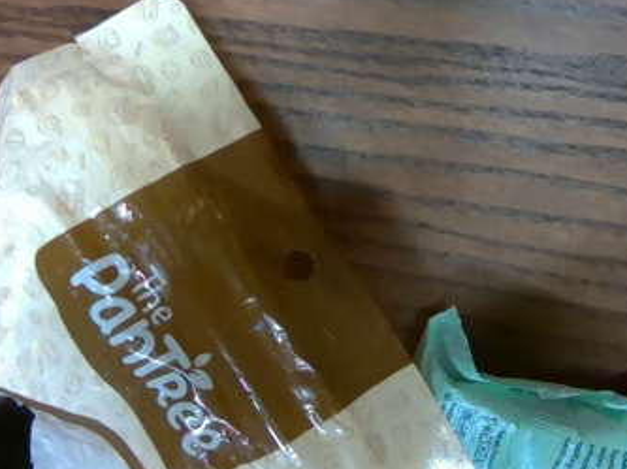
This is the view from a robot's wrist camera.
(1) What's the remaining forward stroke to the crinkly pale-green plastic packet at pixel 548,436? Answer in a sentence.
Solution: Ignoring sideways offset, the crinkly pale-green plastic packet at pixel 548,436 is ahead of the fingertips along the approach axis by 0.037 m.
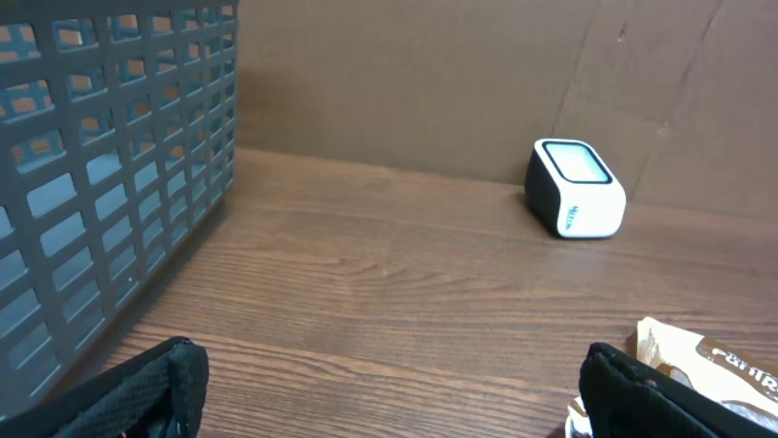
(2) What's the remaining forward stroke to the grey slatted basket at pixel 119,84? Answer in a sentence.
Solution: Ignoring sideways offset, the grey slatted basket at pixel 119,84 is ahead of the fingertips along the approach axis by 0.163 m.
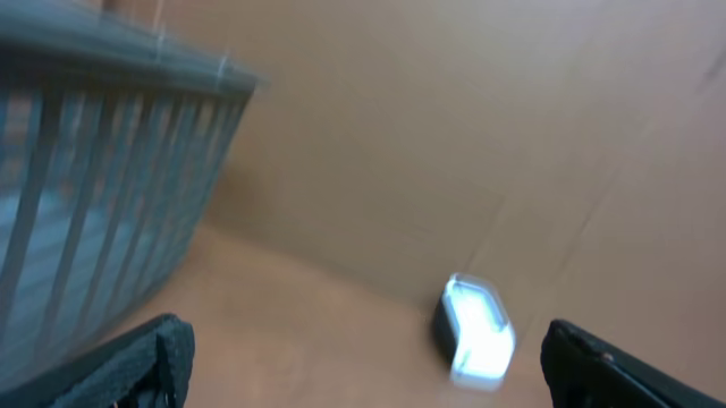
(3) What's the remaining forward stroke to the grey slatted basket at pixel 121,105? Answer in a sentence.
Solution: Ignoring sideways offset, the grey slatted basket at pixel 121,105 is ahead of the fingertips along the approach axis by 0.132 m.
